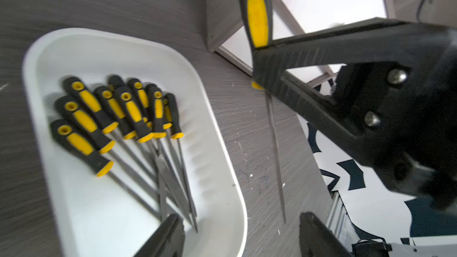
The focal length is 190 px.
**Question:** Q: in the tool frame, how should the end effector translate to align with the shallow white plastic storage box at x=30, y=74? Reply in plain English.
**Answer:** It needs 5.6 inches to the left and 2.0 inches up.

**Question:** Along the gripper's axis, how far is the shallow white plastic storage box at x=30, y=74 ahead of the jaws? Reply in plain English.
**Answer:** 2.7 inches.

